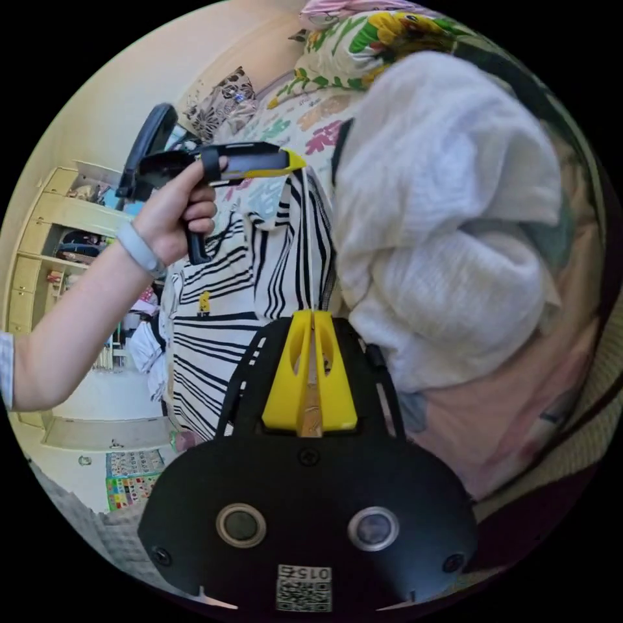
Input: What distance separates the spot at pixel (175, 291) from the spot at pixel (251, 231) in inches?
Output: 21.4
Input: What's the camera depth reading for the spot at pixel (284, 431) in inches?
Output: 2.3
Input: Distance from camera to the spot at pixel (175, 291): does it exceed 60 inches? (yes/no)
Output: No.
